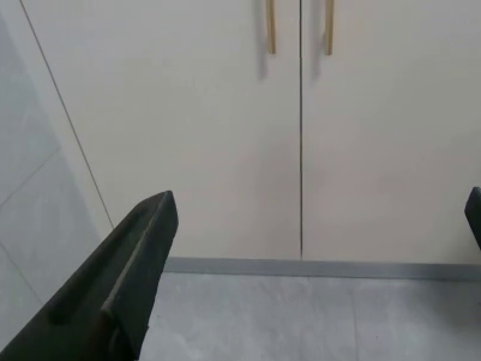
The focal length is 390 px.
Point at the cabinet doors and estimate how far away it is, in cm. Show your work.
Position in the image: (296, 120)
Edge pixels: (74, 129), (299, 129)
Size in the image = 299 - 74 = 225 px
Actual size ≈ 39.2 cm
Depth = focal length · actual size / size in the image = 390 · 39.2 / 225 = 67.9 cm
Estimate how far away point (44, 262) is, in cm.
67.5
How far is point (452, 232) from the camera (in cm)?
80.5
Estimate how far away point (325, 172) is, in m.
0.72
